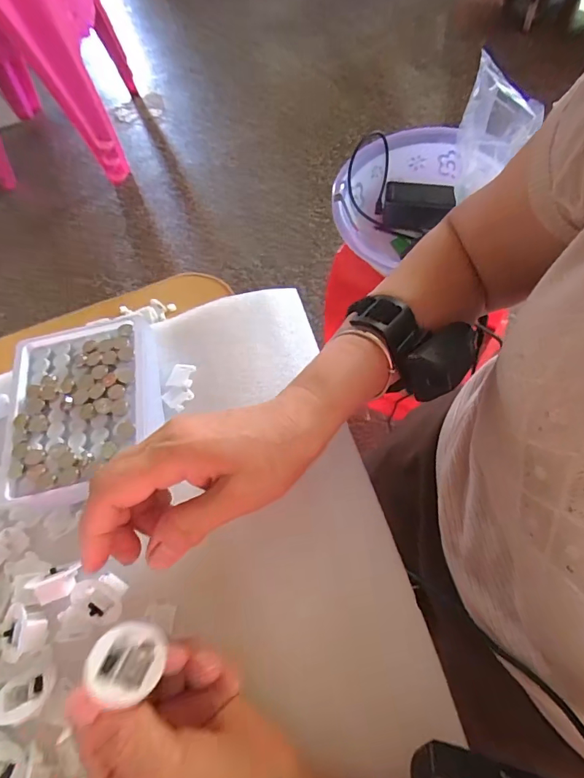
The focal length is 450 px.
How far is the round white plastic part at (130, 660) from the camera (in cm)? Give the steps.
Edge pixels: (124, 622), (124, 708)
Physical span ≈ 4.1 cm
Span in pixels = 708 − 622 = 86 px
Distance from the camera = focal length × physical span / span in pixels = 450 × 4.1 / 86 = 21.5 cm
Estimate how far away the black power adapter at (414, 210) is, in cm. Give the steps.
Edge pixels: (383, 205), (456, 204)
Physical span ≈ 11.9 cm
Span in pixels = √((456 − 383)² + (205 − 204)²) = 73 px
Distance from the camera = focal length × physical span / span in pixels = 450 × 11.9 / 73 = 73.4 cm
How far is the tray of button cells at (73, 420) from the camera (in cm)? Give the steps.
Edge pixels: (82, 327), (82, 499)
Physical span ≈ 12.3 cm
Span in pixels = 499 − 327 = 172 px
Distance from the camera = focal length × physical span / span in pixels = 450 × 12.3 / 172 = 32.2 cm
